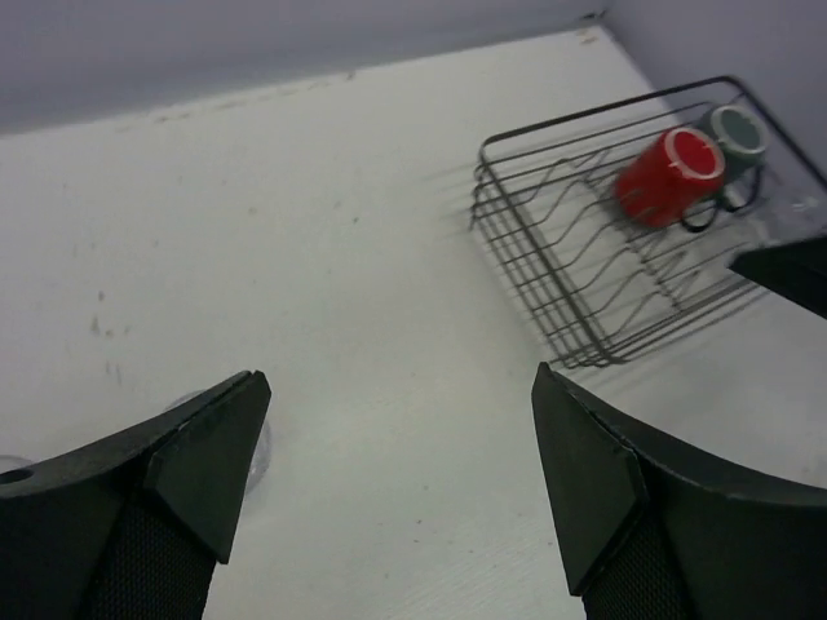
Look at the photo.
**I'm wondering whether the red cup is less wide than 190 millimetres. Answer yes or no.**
Yes

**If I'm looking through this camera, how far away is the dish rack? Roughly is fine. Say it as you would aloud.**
Five hundred eighty-four millimetres

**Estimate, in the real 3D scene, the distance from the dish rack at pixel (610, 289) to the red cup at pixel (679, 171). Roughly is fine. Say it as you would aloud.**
One hundred forty-seven millimetres

